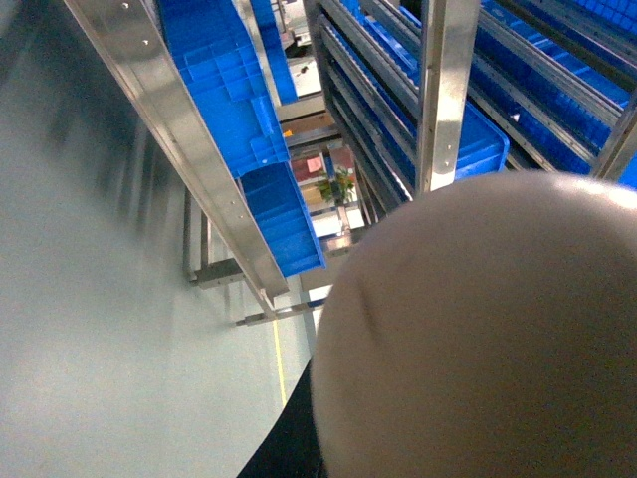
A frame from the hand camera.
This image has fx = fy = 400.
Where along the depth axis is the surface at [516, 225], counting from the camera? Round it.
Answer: 7cm
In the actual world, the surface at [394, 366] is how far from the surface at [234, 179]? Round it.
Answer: 100cm
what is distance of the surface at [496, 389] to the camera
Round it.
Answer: 6cm
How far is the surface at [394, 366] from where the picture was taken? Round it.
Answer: 7cm
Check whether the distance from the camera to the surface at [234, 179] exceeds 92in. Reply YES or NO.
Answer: NO
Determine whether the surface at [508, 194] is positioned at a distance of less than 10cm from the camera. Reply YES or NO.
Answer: YES
